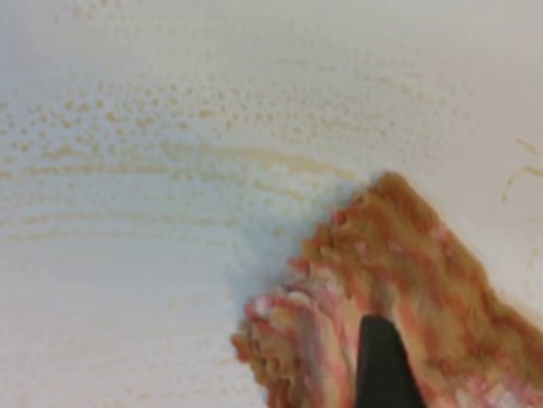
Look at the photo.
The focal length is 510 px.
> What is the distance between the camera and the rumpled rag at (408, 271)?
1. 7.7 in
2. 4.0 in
1. 7.7 in
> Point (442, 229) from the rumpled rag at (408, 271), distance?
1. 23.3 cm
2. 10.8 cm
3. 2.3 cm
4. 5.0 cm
3. 2.3 cm
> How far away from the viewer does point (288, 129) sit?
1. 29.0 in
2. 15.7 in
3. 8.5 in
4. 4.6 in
3. 8.5 in
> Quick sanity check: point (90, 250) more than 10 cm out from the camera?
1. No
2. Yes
2. Yes
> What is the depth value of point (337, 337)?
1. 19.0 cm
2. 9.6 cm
1. 19.0 cm
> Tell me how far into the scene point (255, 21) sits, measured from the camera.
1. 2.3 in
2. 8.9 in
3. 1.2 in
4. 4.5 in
2. 8.9 in
